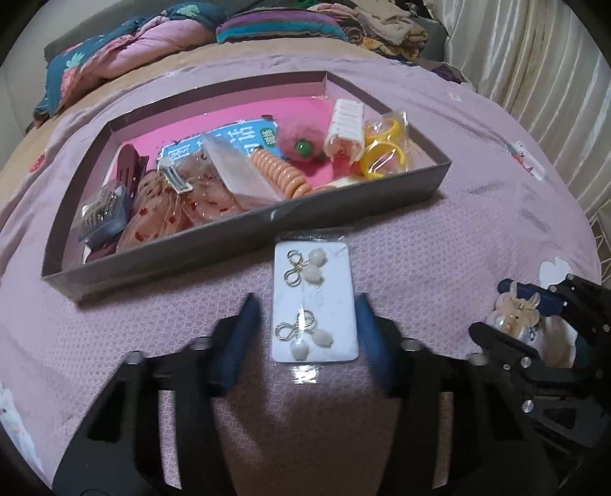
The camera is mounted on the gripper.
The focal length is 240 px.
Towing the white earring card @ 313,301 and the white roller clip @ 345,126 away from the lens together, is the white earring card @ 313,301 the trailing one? Yes
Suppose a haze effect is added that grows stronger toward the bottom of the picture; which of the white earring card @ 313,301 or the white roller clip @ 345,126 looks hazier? The white earring card
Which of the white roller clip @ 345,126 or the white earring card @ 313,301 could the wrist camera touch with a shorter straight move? The white earring card
